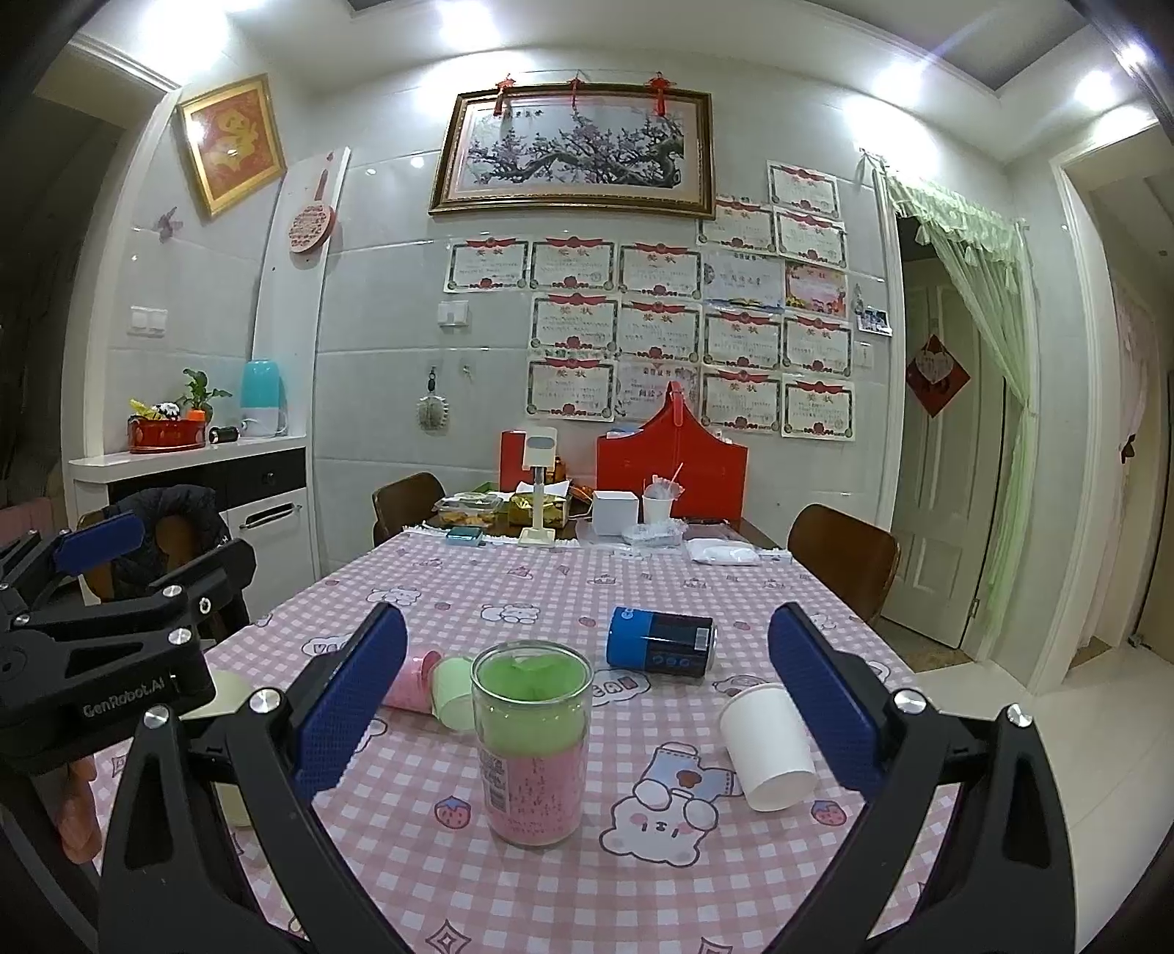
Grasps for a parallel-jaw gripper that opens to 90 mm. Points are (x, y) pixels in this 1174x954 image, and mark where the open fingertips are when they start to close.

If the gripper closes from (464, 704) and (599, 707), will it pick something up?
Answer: Yes

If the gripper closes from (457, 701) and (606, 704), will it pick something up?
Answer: Yes

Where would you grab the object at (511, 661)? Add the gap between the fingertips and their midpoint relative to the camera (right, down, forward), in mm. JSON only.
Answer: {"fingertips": [[456, 706], [607, 709]], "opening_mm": 89, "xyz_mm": [-32, 136, 240]}

